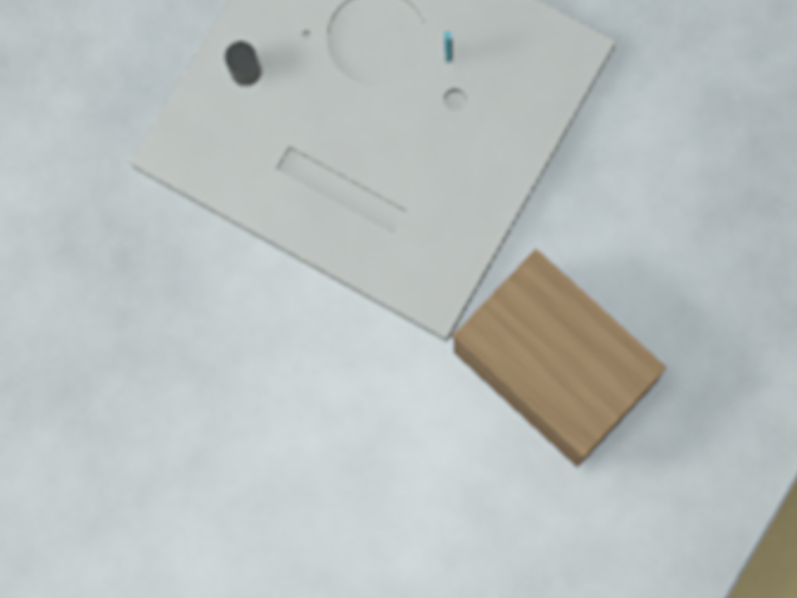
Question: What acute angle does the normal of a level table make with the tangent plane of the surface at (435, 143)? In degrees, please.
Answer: 90

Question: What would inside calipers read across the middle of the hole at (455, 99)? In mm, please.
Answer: 13

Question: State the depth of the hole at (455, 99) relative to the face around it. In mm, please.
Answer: 7

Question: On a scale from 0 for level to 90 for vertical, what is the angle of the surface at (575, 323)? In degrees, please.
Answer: 0

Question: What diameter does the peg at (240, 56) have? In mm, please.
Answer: 18

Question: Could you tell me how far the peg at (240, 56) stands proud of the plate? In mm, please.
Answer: 29

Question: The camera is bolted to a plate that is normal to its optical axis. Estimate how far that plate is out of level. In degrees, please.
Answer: 10

